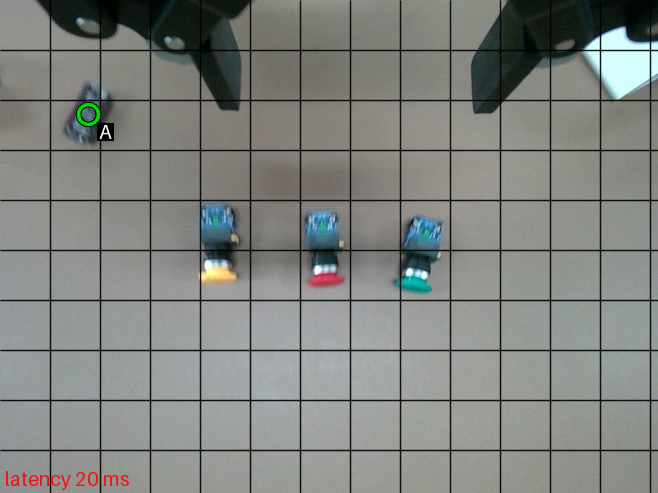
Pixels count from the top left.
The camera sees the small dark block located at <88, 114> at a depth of 17.1 inches.
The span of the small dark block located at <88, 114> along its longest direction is 2.6 inches.
